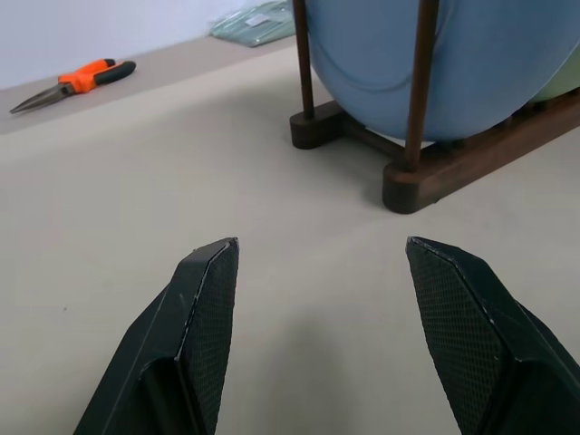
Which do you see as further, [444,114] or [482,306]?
[444,114]

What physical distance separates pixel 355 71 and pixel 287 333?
13.8 centimetres

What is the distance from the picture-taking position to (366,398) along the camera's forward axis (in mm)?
106

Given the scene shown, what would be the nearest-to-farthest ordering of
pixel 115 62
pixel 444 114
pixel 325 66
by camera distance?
pixel 444 114 < pixel 325 66 < pixel 115 62

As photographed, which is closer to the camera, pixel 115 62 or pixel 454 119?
pixel 454 119

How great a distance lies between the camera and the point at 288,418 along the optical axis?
0.10 m

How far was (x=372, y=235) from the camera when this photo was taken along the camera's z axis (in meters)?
0.17

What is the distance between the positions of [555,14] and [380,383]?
0.475 feet

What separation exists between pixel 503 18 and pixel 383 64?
2.08 inches

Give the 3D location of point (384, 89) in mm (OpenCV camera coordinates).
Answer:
(47, -64, 178)

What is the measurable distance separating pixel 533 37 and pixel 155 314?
6.39 inches

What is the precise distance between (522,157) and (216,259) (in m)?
0.21

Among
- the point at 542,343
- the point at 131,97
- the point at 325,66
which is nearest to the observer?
the point at 542,343

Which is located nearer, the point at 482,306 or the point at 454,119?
the point at 482,306

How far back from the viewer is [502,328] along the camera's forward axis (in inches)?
2.43

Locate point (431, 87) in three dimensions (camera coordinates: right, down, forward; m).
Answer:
(0.062, -0.058, 0.157)

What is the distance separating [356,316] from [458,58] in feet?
0.37

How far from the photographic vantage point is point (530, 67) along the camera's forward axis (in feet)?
0.47

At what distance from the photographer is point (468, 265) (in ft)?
0.25

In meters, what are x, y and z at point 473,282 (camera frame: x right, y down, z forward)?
(0.037, 0.013, 0.071)

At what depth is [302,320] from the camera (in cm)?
13.3

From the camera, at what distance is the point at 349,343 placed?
0.404ft

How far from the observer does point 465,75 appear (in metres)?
0.15
